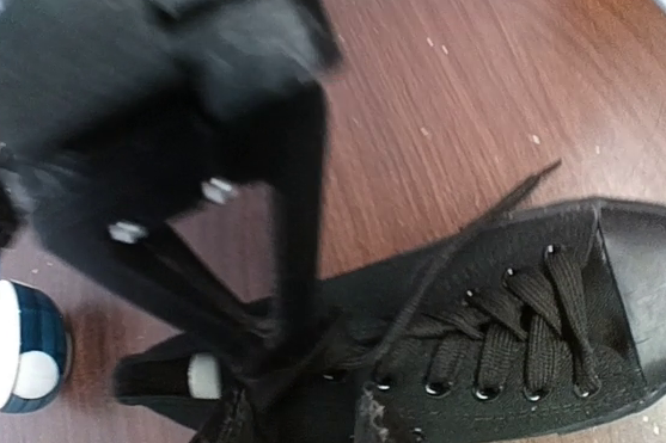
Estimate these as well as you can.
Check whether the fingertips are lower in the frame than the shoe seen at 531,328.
Yes.
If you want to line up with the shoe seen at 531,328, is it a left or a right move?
Right.
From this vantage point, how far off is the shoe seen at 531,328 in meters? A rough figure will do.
Around 0.11 meters.
